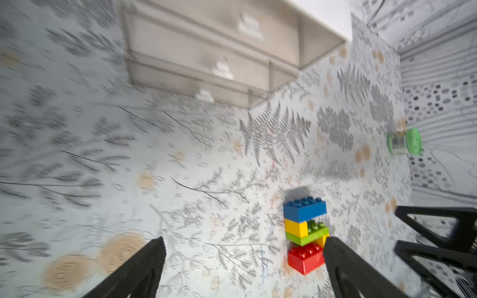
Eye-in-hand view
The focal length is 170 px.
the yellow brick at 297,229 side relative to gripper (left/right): right
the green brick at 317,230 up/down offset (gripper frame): 13.2cm down
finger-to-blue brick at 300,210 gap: 17.4cm
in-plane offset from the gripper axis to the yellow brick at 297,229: 8.1cm to the right; 11.9cm down
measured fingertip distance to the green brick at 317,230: 21.1cm
